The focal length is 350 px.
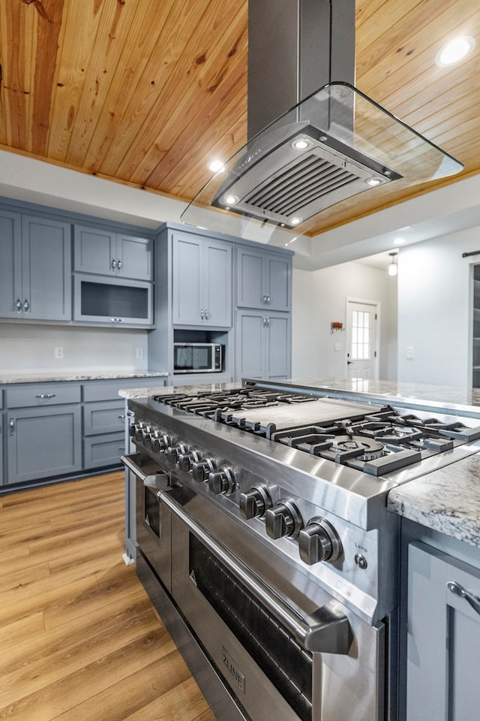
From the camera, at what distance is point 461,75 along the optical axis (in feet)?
6.62

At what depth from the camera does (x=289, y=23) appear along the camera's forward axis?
116cm

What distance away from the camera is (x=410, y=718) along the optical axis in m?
0.61

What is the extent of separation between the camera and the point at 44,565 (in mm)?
1898

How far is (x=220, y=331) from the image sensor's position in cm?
394

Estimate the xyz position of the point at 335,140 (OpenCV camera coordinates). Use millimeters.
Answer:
(299, -687, 1103)

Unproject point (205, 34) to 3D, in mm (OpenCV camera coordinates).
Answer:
(-168, -1603, 1737)

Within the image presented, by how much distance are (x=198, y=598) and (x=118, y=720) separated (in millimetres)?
445

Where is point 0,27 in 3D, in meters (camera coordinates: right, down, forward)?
(-1.16, -1.61, 1.71)

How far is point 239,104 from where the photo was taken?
2244 mm

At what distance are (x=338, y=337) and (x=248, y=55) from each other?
4.74 m

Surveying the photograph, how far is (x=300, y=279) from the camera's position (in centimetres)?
527

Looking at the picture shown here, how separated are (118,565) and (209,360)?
2204 mm

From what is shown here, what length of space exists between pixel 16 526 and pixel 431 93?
381 centimetres

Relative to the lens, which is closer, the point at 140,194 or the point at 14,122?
the point at 14,122

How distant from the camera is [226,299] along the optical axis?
3.83 m

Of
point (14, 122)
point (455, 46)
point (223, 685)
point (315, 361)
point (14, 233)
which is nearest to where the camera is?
point (223, 685)

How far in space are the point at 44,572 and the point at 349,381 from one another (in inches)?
78.1

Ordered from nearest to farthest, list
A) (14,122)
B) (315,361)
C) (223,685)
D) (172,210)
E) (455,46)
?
(223,685), (455,46), (14,122), (172,210), (315,361)

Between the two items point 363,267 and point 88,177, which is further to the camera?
point 363,267

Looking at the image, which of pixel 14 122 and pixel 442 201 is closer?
pixel 14 122

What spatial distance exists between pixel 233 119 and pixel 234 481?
2.46 meters

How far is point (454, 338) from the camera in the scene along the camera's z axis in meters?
3.80
